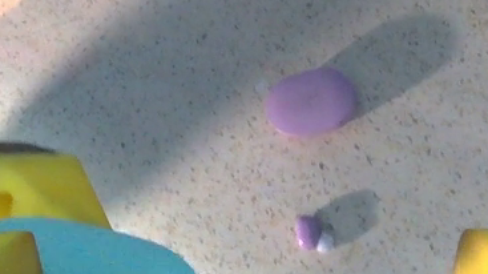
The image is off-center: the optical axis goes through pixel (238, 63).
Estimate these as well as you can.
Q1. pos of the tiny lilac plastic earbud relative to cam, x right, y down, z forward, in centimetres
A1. (4.4, 10.6, 32.3)

